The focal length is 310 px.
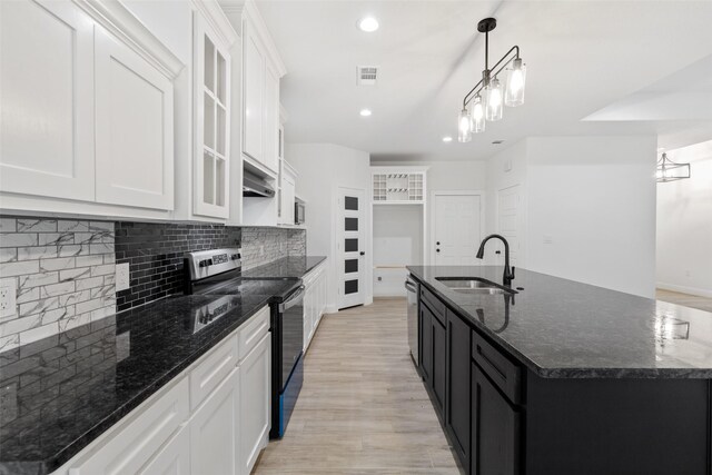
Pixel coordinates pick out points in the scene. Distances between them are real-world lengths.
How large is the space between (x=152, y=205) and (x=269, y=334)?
1.00 m

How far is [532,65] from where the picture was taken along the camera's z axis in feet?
8.84

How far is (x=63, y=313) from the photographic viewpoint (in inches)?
47.0

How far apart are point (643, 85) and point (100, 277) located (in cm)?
462

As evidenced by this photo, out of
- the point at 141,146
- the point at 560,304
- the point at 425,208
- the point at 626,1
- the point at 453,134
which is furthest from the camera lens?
the point at 425,208

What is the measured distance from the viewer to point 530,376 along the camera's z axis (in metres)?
1.00

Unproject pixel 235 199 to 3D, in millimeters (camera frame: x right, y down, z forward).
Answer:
(-755, -236, 1938)

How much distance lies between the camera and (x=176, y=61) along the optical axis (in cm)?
136

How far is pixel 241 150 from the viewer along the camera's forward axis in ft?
6.48

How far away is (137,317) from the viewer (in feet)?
4.73

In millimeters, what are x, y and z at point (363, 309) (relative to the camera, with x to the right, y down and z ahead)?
(124, 1237, 5301)

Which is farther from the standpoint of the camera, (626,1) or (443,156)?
(443,156)

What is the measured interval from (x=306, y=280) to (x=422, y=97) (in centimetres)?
228

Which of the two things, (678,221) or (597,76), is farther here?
(678,221)

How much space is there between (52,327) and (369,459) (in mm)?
1700

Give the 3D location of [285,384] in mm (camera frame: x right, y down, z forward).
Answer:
(-461, 959, 2023)

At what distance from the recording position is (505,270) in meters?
2.22

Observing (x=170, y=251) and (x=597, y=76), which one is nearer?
(x=170, y=251)

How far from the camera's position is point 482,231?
6.22 metres

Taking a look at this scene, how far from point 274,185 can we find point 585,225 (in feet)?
15.6

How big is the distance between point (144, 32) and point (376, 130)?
356cm

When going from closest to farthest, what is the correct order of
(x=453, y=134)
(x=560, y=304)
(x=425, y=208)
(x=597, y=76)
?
1. (x=560, y=304)
2. (x=597, y=76)
3. (x=453, y=134)
4. (x=425, y=208)

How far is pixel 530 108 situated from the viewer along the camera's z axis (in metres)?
3.65
